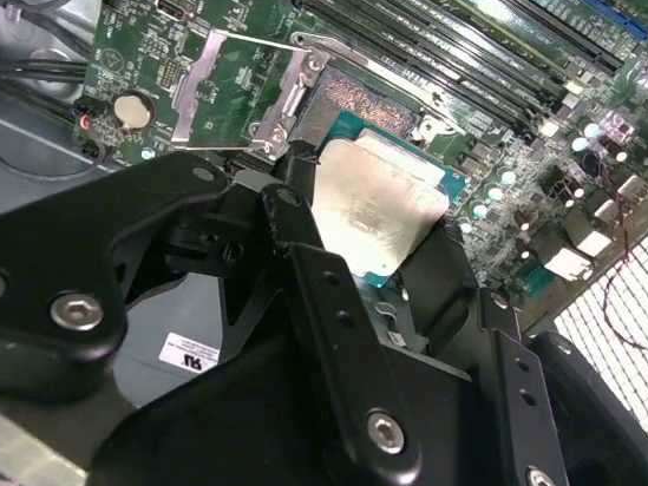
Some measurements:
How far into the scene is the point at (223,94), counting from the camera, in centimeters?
25.8 cm
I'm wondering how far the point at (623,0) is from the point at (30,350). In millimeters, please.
230 mm
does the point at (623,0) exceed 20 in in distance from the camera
No
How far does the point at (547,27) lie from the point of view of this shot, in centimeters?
22.0 cm
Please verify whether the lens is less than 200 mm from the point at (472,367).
Yes
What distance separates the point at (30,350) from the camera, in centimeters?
5.4 cm
